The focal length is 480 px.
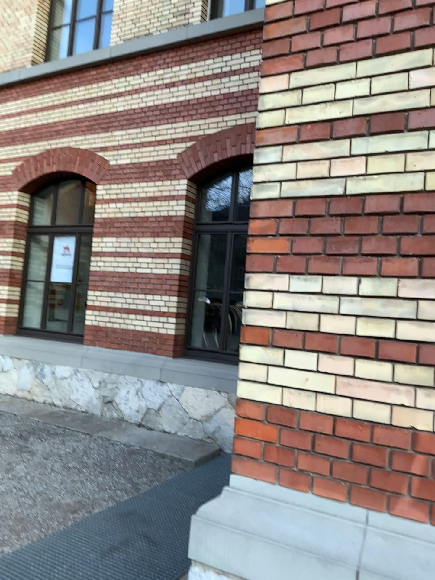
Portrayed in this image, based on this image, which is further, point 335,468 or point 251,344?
point 251,344

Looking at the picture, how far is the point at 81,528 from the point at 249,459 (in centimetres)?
228

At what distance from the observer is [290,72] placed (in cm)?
185

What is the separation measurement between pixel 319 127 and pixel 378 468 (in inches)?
48.0

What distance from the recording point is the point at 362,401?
5.31 feet

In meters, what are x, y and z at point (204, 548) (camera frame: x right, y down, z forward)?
(-0.05, 0.94, 1.71)

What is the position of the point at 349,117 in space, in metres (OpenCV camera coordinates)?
(0.48, -0.60, 1.73)

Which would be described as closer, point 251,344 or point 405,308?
point 405,308

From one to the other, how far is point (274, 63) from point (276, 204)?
1.85 ft

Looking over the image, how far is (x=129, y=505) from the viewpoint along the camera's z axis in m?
3.91

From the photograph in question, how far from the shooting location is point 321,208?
1.76 m

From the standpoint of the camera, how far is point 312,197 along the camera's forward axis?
177 centimetres

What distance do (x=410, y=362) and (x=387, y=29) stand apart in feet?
3.82

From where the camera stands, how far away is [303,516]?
1.66 metres

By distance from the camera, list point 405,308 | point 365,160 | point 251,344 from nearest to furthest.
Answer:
1. point 405,308
2. point 365,160
3. point 251,344

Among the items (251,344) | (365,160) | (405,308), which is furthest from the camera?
(251,344)

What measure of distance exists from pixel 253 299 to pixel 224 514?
796 mm

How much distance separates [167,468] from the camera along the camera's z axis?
15.3 feet

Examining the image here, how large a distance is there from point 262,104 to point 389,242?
0.76 m

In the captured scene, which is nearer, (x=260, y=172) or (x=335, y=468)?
(x=335, y=468)

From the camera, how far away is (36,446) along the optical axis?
5.00 metres

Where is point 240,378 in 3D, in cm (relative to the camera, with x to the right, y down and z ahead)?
(9, 37, 188)

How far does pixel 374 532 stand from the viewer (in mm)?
1553
